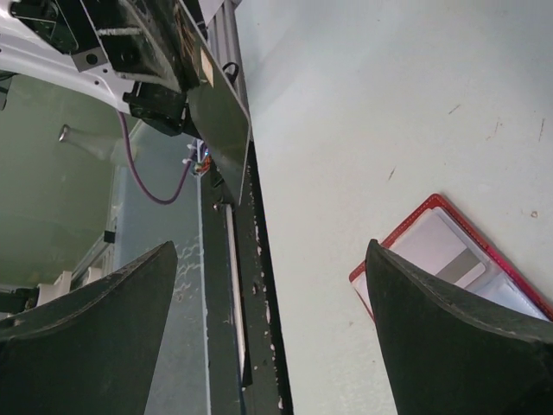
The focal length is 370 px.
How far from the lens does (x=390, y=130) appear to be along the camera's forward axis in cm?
34.1

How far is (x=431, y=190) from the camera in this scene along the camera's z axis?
29.4 centimetres

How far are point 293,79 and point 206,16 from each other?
37.9 cm

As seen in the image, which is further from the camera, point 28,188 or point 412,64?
point 28,188

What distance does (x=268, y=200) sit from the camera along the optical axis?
456mm

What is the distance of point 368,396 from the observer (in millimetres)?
290

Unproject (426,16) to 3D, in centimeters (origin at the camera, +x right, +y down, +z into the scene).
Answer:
(13.8, -17.5, 34.1)

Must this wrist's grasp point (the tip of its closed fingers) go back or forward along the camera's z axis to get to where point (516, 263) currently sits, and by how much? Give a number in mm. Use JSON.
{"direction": "forward", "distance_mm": 87}

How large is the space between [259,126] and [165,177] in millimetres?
298

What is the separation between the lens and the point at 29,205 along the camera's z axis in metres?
1.608

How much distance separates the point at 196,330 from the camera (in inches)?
19.52

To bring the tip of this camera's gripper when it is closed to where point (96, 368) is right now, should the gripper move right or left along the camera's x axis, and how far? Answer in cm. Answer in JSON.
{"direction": "left", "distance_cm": 3.6}

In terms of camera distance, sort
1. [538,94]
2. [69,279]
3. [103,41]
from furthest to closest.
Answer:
[69,279] → [538,94] → [103,41]

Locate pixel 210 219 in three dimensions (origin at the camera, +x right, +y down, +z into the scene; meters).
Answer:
(-0.096, 0.017, 0.544)

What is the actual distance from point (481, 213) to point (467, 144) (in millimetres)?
55

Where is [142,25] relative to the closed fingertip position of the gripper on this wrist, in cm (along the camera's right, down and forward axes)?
(-5.5, -9.5, 0.9)

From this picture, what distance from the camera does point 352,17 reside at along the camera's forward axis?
0.422m

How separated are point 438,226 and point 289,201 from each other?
0.187 meters

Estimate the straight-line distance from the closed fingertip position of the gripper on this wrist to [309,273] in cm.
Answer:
23.0

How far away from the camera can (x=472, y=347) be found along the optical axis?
7.0cm

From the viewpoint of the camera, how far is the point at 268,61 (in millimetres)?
545

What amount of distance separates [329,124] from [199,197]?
27.0 cm

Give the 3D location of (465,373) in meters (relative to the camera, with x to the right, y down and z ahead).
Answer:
(0.037, 0.033, 0.073)

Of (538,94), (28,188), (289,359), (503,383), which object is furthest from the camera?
(28,188)

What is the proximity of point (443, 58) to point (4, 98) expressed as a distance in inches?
37.49

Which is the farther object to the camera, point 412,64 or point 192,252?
point 192,252
